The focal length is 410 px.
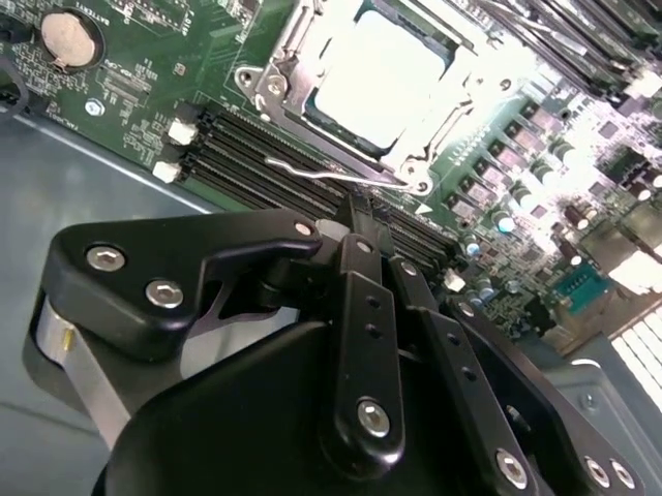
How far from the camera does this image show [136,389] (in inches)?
2.57

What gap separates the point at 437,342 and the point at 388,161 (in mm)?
112

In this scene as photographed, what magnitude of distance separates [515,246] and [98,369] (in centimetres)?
20.3

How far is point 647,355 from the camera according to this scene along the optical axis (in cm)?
18.4

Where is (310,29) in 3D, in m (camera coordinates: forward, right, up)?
(0.157, -0.007, 0.083)

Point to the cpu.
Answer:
(380, 78)

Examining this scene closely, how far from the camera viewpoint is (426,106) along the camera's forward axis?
0.17 meters

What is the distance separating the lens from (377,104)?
17.0 cm

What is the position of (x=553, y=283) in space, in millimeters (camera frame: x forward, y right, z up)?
(229, 126, -21)

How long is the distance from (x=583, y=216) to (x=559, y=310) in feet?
0.20

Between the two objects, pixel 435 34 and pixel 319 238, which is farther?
pixel 435 34

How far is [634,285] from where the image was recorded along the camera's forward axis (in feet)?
0.63

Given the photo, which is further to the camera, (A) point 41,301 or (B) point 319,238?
(B) point 319,238

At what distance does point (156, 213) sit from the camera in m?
0.19

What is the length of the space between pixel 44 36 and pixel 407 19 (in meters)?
0.14

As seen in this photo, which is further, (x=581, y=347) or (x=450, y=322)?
(x=581, y=347)

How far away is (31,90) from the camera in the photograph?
17.7 cm

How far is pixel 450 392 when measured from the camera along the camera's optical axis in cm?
7.7
